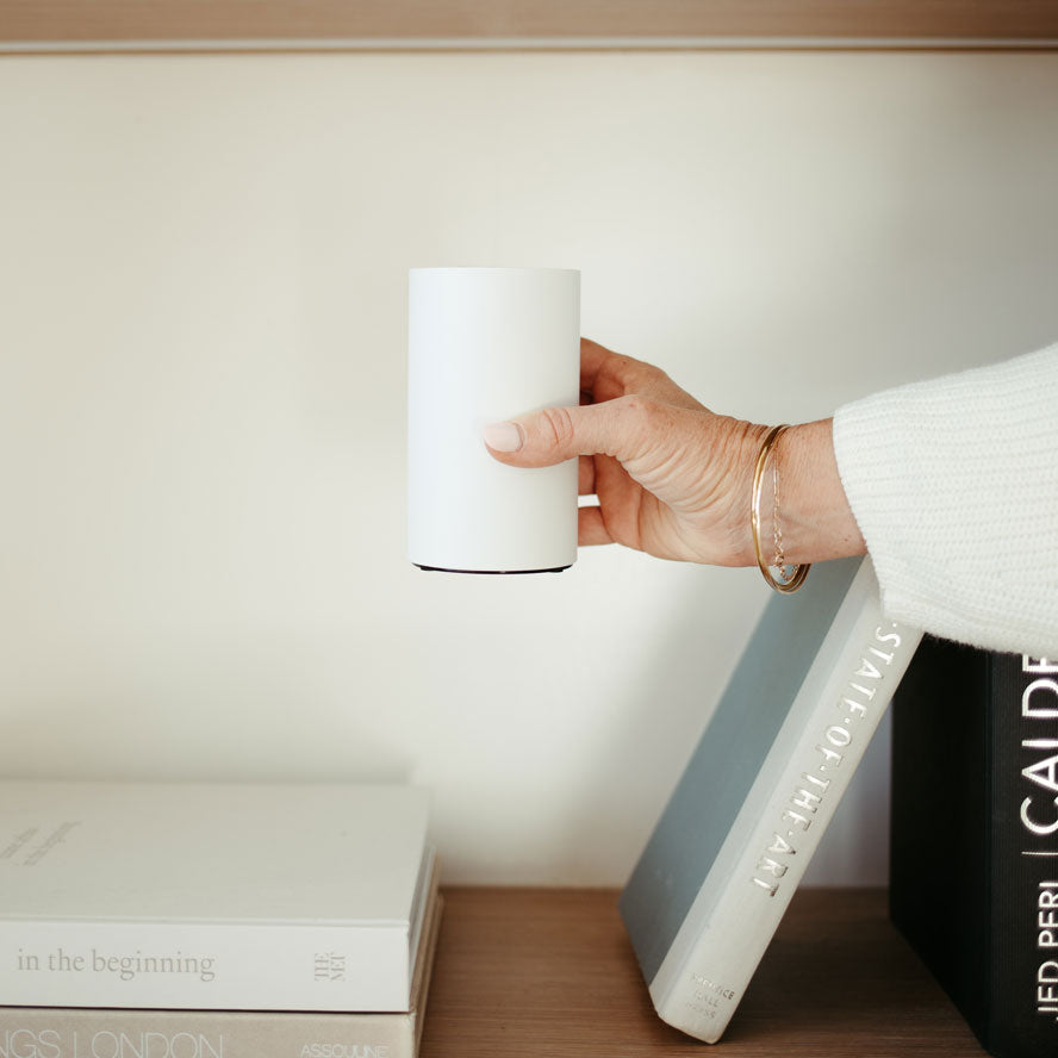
Q1. Check whether the width of the white cylindrical diffuser is under 4 cm.
1: Yes 2: No
A1. 2: No

Q2. So how long's the gold bangle bracelet at column 757, row 485?
1: 6.5 cm 2: 3.5 cm
A2. 1: 6.5 cm

Q3. How long is it, the white cylindrical diffuser?
1: 11.7 cm 2: 24.2 cm
A3. 1: 11.7 cm

Q4. How far into the scene is the white cylindrical diffuser, counting from the camera?
1: 42.8 cm 2: 188.6 cm 3: 115.0 cm 4: 70.2 cm
A4. 4: 70.2 cm

Q5. Depth of the gold bangle bracelet at column 757, row 485 from the viewer?
1: 72.5 cm 2: 160.7 cm 3: 108.0 cm
A5. 1: 72.5 cm

